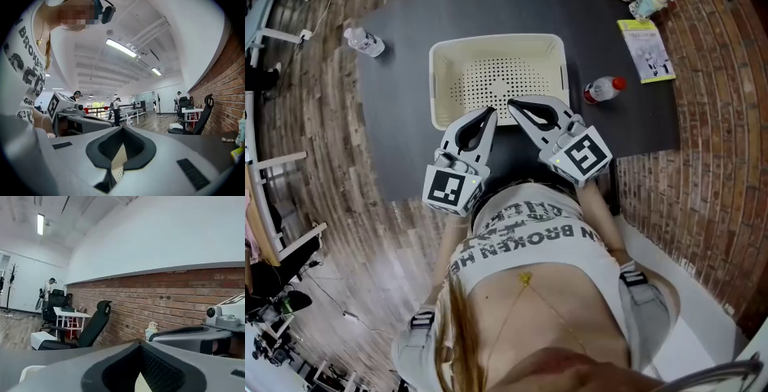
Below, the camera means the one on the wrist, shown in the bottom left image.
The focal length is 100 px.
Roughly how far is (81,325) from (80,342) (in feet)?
2.583

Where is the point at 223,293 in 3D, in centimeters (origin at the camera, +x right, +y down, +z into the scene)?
(67.7, -0.3, 50.1)

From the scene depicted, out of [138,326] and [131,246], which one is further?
[131,246]

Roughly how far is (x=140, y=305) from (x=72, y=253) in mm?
4453

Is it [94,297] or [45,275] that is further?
[45,275]

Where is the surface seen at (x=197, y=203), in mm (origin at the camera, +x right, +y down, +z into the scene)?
(626, -804, 566)

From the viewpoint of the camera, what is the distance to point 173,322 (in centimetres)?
75.7

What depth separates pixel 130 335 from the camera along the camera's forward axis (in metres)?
1.098

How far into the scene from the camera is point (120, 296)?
1.334 m

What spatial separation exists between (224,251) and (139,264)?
28.32 inches

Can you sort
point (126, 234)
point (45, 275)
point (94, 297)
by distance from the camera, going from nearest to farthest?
point (126, 234)
point (94, 297)
point (45, 275)

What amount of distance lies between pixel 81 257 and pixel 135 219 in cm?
208.5

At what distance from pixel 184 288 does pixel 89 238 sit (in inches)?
111.47

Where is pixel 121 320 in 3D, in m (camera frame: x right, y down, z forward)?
(-0.016, 0.332, 1.252)

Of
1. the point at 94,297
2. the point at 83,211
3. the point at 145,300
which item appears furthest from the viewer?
the point at 83,211

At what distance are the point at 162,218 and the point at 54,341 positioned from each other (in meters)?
1.900

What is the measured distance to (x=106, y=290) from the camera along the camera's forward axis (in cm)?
164.0

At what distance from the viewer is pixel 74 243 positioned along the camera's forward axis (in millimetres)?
3867

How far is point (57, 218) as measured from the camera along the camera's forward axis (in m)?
2.534

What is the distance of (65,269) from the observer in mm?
4325

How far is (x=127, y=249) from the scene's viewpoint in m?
1.187

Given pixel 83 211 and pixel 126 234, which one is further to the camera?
pixel 83 211

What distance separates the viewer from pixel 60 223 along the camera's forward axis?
2.764 meters
